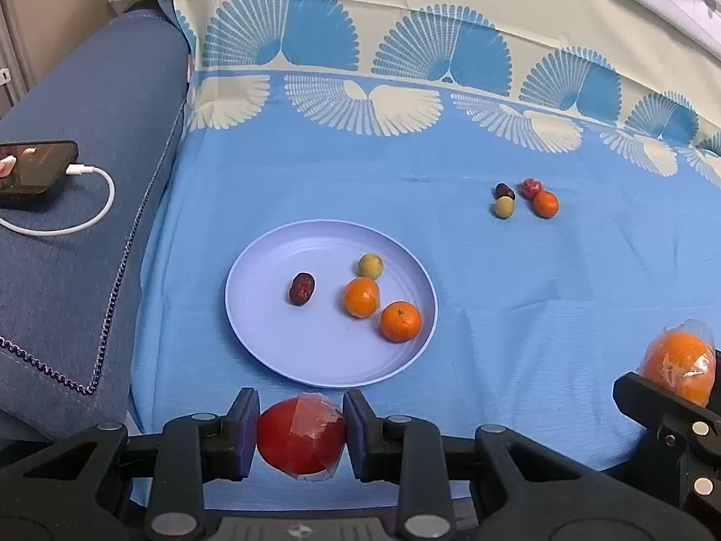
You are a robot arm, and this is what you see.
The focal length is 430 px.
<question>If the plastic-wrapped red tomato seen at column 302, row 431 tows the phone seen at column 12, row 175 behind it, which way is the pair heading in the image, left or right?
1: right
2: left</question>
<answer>1</answer>
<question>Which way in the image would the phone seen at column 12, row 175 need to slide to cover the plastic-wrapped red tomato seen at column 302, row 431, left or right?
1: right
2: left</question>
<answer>1</answer>
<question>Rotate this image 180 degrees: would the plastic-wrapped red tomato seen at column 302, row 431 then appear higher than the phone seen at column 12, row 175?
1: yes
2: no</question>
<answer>1</answer>
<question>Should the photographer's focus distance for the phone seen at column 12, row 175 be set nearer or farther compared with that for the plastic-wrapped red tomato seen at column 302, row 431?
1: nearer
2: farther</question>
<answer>2</answer>
